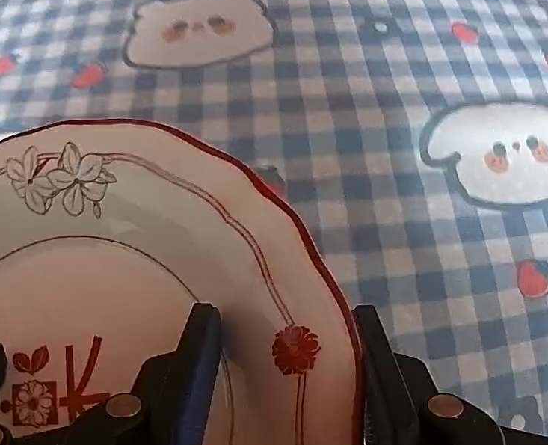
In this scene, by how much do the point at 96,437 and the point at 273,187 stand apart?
18.5cm

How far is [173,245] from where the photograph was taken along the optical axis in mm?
129

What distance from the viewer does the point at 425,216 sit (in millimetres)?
235

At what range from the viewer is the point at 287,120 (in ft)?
0.850

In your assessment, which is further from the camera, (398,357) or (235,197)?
(235,197)

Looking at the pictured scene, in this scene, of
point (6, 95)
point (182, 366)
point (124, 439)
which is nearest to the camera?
point (124, 439)

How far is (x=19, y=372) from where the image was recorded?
124 millimetres

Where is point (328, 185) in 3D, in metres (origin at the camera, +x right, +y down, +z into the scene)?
(0.029, -0.019, 0.242)

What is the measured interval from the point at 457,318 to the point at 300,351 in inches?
5.56

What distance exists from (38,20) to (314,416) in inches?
13.70

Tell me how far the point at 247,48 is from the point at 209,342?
229mm

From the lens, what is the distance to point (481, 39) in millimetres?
294

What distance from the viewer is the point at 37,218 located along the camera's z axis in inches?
5.41

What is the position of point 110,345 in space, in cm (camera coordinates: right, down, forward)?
(-4.9, 3.7, 12.7)

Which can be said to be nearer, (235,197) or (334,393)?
(334,393)

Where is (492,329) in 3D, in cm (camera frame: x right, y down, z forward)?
(10.9, 5.5, 20.9)

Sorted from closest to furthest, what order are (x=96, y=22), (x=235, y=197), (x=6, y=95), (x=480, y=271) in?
(x=235, y=197) < (x=480, y=271) < (x=6, y=95) < (x=96, y=22)

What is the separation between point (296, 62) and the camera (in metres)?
0.279

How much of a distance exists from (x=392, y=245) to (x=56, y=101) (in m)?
0.224

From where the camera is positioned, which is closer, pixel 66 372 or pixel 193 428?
pixel 193 428

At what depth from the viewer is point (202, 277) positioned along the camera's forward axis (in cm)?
12.5

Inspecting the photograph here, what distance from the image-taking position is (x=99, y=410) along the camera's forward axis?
0.074 metres

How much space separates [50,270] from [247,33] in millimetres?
217
